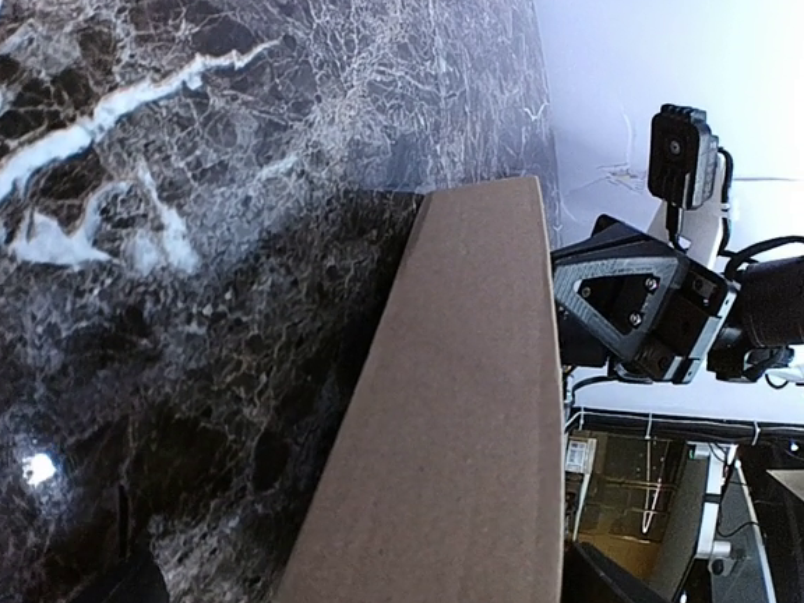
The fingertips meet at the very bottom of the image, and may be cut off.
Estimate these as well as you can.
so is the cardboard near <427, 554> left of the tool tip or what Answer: No.
